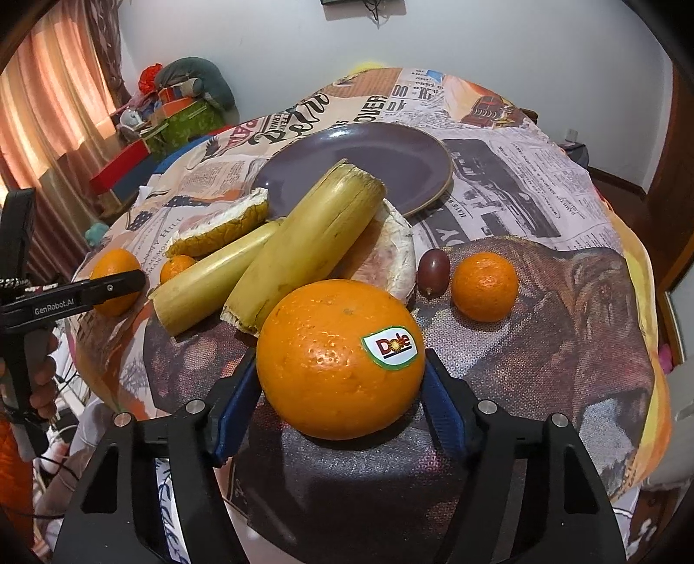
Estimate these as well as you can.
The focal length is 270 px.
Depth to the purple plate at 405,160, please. Depth: 9.3 inches.
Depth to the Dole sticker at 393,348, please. Depth: 3.4 inches.
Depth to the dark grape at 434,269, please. Depth: 5.7 inches.
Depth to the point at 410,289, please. Depth: 5.3 inches.
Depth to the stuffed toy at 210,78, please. Depth: 43.3 inches.
